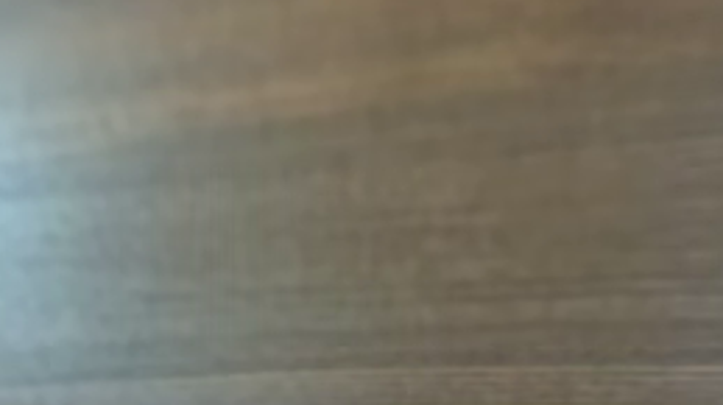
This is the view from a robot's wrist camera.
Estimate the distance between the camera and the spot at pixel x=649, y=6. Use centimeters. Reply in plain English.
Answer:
It's 28.4 centimetres away.
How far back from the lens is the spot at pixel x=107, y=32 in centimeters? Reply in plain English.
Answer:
The depth is 30.6 centimetres.
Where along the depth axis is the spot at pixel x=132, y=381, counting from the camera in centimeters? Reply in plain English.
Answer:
Around 30.6 centimetres.
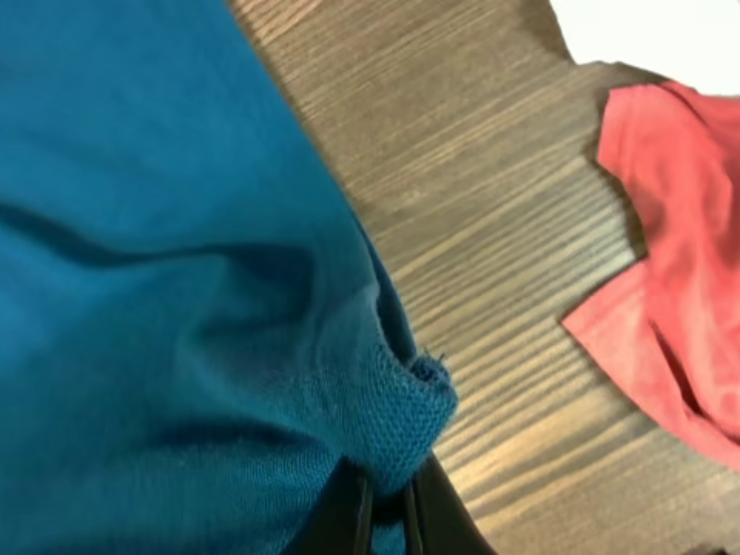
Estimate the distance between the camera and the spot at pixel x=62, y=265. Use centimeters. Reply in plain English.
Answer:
It's 24.6 centimetres away.
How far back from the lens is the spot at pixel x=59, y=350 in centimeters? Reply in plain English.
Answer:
The depth is 25.9 centimetres.
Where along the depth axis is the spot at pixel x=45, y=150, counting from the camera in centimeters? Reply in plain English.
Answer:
Around 23.7 centimetres.
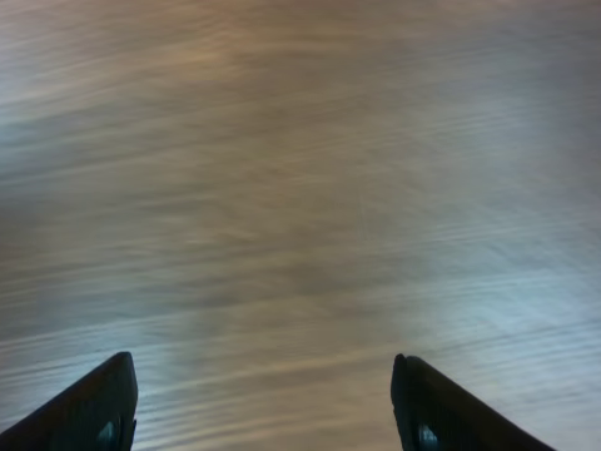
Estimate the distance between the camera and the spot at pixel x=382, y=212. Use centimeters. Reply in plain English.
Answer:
It's 16.2 centimetres away.
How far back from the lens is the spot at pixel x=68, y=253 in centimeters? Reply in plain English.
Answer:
The depth is 15.4 centimetres.
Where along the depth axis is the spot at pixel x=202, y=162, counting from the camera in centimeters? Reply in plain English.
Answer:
Around 15.1 centimetres.
